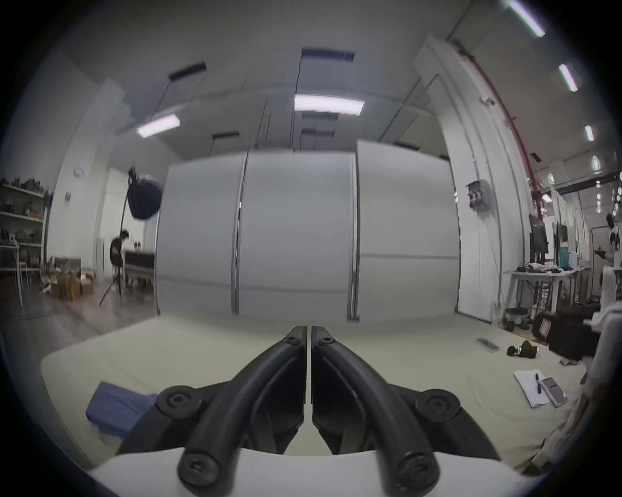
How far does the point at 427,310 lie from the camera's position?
150.7cm

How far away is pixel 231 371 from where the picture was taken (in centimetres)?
49.0

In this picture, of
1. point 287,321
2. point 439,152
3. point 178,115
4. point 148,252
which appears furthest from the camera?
point 439,152

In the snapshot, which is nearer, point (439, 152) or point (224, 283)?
point (224, 283)

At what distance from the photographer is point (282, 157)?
1.565 meters

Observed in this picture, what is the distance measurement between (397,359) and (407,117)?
616.4 centimetres

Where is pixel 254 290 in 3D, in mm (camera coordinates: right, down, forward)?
(-479, 353, 1495)

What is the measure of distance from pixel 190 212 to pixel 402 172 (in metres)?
2.108

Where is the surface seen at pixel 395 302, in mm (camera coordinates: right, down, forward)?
(753, 477, 1502)

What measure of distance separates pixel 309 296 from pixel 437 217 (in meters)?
1.481

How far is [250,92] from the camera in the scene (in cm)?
295.4

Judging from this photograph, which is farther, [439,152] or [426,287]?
[439,152]

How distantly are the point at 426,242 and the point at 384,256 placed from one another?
48.7 cm

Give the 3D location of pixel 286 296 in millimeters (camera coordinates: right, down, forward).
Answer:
(-209, 398, 1499)

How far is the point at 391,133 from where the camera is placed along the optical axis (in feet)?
17.570

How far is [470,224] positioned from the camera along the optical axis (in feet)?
6.333

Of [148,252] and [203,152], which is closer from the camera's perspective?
[148,252]

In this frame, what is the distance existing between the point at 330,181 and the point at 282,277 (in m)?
0.936

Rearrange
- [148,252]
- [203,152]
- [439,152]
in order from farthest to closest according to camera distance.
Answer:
[203,152] → [439,152] → [148,252]

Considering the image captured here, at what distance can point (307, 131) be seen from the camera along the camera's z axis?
20.153 ft

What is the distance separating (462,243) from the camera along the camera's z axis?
2118 mm

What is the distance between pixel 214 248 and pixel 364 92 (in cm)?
422.7

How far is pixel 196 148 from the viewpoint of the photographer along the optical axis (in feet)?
21.527
